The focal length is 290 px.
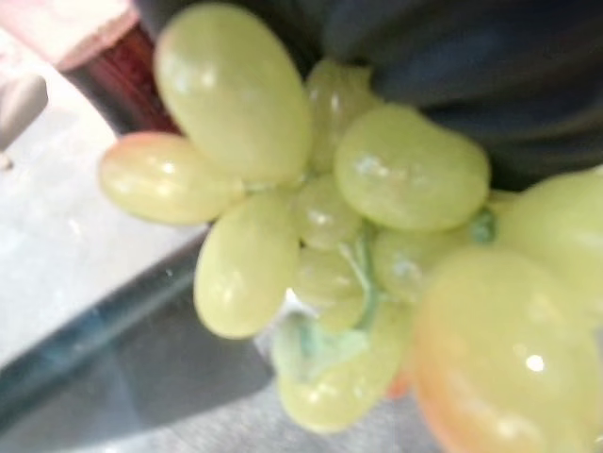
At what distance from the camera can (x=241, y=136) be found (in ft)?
0.26

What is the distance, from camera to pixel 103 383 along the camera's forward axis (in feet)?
0.49

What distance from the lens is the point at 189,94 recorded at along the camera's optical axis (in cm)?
7.4

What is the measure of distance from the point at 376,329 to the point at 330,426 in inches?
1.33

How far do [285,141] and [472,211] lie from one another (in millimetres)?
55

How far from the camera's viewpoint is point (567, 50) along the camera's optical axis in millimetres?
44

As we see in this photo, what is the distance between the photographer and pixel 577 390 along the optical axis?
0.207 ft

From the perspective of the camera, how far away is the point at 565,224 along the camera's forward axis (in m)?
0.07

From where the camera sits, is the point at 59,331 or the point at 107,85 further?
the point at 59,331

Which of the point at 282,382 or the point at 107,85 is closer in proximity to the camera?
the point at 282,382

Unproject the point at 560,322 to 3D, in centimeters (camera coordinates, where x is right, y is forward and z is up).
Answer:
(5.5, 6.5, -1.7)

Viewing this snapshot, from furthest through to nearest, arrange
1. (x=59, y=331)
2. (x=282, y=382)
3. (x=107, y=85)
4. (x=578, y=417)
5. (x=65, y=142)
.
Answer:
1. (x=65, y=142)
2. (x=59, y=331)
3. (x=107, y=85)
4. (x=282, y=382)
5. (x=578, y=417)

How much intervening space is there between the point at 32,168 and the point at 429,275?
11.76 inches

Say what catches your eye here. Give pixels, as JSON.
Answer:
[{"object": "grapes", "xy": [320, 244]}]

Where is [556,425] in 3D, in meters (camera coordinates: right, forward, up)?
(0.053, 0.063, -0.039)

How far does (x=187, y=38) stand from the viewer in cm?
6.7

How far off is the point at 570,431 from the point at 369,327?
0.176 ft

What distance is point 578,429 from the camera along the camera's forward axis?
2.49 inches
